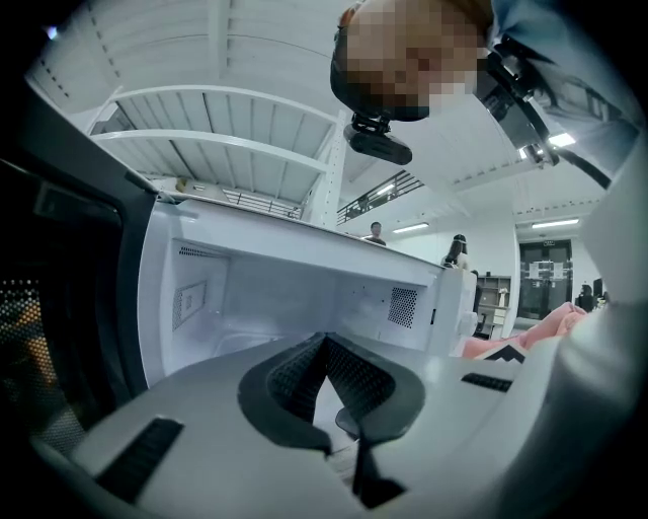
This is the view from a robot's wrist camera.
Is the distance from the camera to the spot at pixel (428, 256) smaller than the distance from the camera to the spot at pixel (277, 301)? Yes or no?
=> No
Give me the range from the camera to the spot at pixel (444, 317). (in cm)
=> 17.8
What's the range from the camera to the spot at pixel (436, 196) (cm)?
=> 261.1
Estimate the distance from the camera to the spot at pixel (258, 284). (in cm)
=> 33.6
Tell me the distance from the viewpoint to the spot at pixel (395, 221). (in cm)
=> 418.0
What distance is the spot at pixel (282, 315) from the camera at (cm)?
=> 35.7
